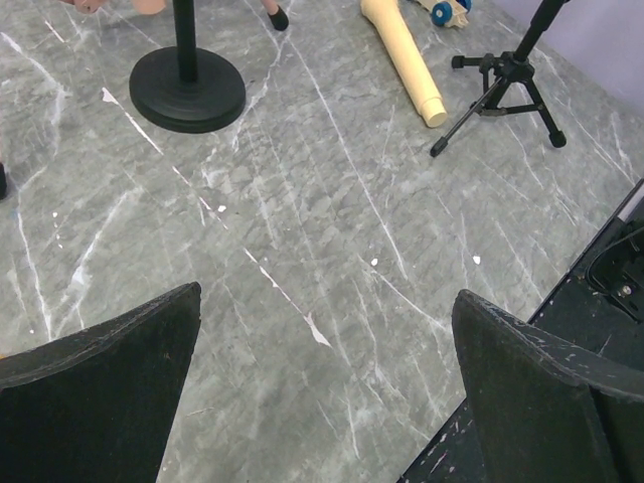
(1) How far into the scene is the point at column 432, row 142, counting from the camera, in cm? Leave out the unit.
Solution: 48.8
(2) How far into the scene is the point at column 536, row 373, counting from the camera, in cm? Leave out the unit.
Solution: 8.3
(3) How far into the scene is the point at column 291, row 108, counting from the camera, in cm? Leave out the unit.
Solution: 46.7
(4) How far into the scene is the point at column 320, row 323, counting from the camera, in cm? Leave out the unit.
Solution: 35.1
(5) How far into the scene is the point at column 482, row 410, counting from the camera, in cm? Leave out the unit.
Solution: 11.5
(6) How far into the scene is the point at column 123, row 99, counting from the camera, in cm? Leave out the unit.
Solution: 42.4
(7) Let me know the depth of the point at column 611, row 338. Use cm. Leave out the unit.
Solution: 39.8
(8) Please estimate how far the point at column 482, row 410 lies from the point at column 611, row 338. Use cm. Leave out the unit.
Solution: 36.9
